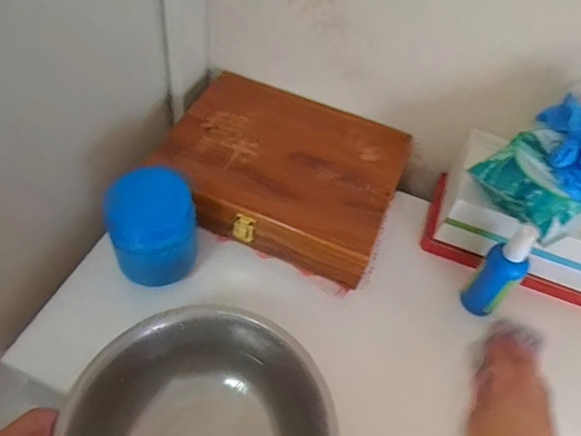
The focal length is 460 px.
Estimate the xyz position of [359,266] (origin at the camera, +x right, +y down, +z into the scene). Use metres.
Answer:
(0.074, 0.053, 0.501)

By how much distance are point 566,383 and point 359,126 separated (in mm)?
391

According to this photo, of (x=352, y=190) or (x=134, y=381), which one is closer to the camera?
(x=134, y=381)

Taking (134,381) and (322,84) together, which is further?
(322,84)

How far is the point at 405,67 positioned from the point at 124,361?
44.3 cm

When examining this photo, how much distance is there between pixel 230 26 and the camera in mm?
588

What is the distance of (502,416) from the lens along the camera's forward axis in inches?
16.50

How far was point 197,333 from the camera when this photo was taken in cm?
40.6

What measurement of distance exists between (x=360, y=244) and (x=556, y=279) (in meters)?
0.233

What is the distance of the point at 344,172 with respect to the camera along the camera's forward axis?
542 millimetres

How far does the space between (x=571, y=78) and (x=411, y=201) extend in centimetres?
22.3

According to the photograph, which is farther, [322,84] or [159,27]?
[322,84]

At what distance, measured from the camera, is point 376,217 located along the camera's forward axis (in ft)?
1.664

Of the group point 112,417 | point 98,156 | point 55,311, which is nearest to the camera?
point 112,417

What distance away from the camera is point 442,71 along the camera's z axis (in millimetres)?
546

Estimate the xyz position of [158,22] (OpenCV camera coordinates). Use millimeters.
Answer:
(-150, -223, 523)

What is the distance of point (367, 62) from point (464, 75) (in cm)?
11.3

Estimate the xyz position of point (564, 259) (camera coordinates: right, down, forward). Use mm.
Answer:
(295, 45, 508)

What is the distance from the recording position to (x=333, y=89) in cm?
58.7

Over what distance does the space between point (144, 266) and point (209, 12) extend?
327 mm

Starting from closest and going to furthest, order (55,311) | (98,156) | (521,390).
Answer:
(521,390) → (55,311) → (98,156)

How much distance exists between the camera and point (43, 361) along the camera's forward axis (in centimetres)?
48.8

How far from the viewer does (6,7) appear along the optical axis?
233 millimetres
